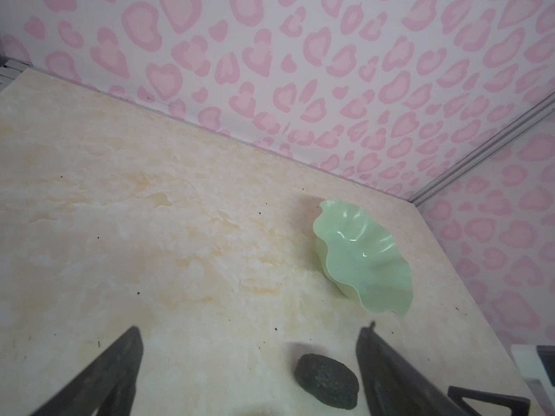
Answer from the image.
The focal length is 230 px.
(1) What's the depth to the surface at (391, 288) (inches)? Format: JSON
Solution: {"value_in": 18.9}
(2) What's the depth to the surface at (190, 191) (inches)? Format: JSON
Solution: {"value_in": 15.9}
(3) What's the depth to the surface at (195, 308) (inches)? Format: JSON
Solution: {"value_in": 11.8}
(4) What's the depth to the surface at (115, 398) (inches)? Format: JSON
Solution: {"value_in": 2.8}
